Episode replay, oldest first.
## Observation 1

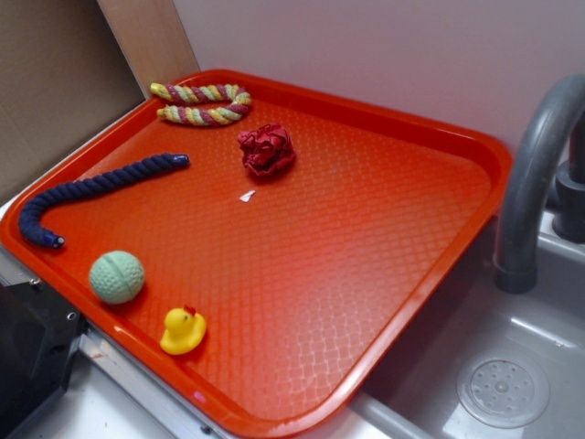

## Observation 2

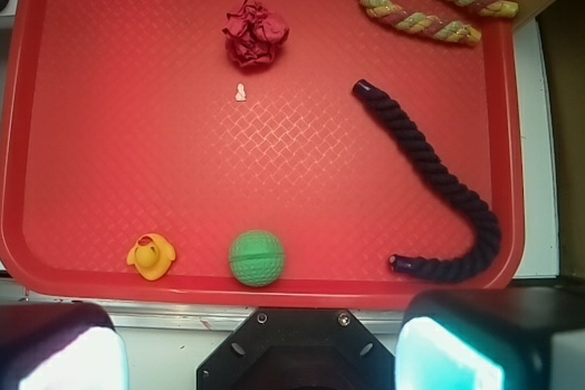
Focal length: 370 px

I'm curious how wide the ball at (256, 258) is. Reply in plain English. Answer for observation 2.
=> The real width of the ball at (256, 258) is roughly 3.9 cm.
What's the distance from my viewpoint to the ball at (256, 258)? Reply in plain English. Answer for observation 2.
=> The distance from the camera to the ball at (256, 258) is 26.1 cm.
